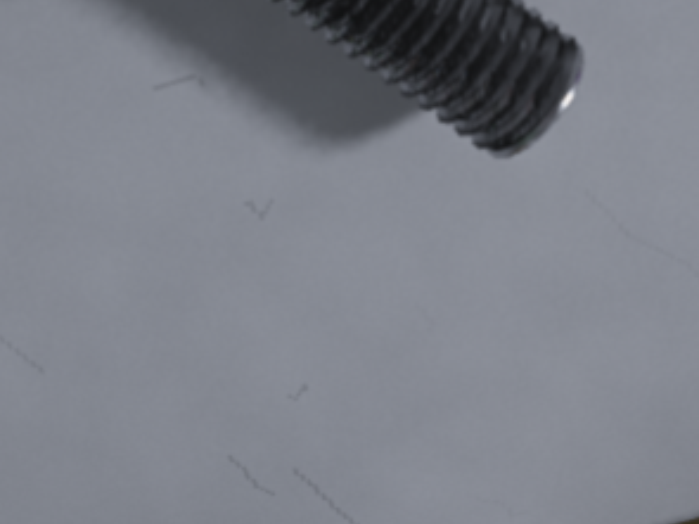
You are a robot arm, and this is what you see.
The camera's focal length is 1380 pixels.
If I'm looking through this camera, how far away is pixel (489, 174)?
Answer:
21 cm
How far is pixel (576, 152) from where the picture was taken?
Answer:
21 cm
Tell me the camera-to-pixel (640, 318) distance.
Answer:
23 cm
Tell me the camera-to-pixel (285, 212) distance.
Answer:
21 cm
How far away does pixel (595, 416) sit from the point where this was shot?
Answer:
24 cm
